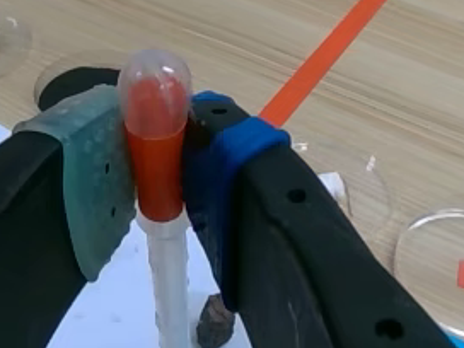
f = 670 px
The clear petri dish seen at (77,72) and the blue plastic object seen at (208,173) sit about 42cm from each other.
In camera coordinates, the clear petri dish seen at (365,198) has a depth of 43cm.
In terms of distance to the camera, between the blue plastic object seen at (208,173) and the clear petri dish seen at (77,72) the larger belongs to the clear petri dish.
